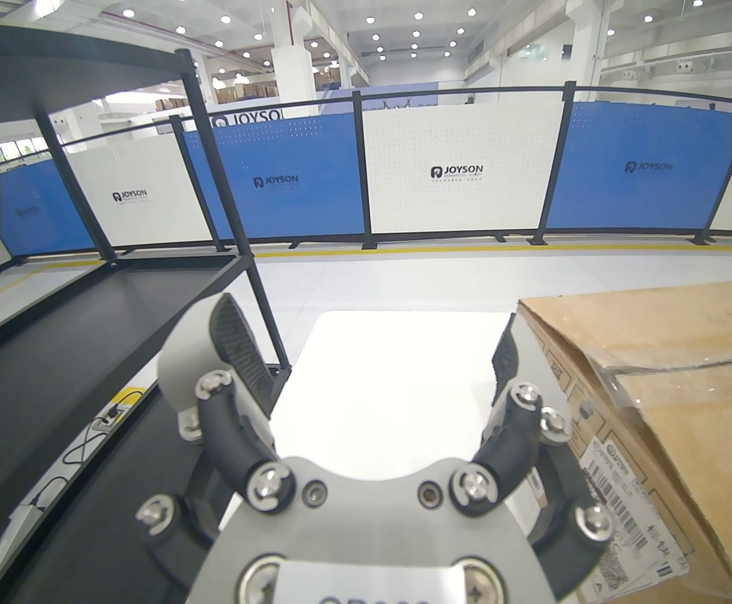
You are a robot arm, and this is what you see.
Could you tell me how far apart the spot at (631, 269) and the spot at (401, 255) really are?
Answer: ~173 cm
What's the camera's distance to the spot at (191, 413)?
Answer: 7 cm or so.
please estimate depth for the spot at (308, 245)
Answer: Around 272 cm.
dist the spot at (420, 130) to the spot at (386, 104)?
Answer: It's about 33 cm.
Estimate how far from the lens the spot at (544, 410) is.
Answer: Around 8 cm.
